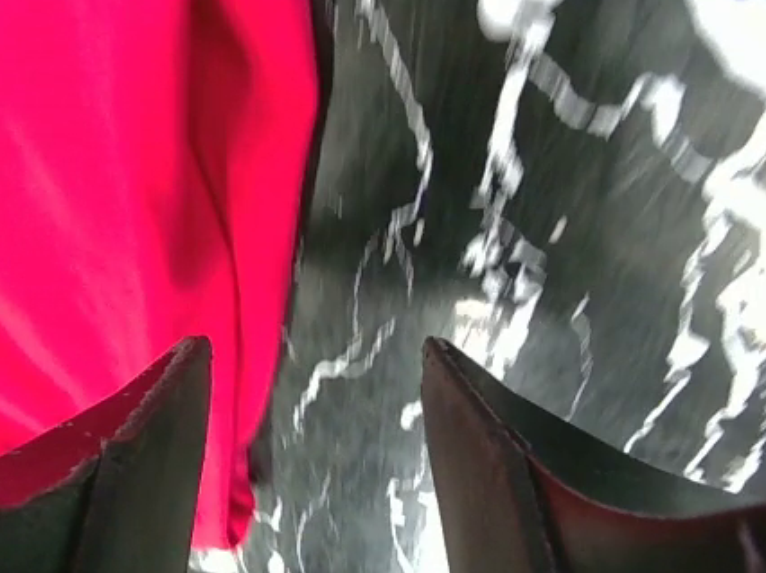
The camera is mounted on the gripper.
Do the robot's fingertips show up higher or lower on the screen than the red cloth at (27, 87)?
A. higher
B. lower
B. lower
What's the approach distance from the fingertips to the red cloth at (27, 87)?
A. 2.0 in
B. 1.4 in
A. 2.0 in
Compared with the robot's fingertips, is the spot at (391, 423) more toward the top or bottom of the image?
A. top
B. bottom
B. bottom
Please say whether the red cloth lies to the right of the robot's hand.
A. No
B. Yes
A. No
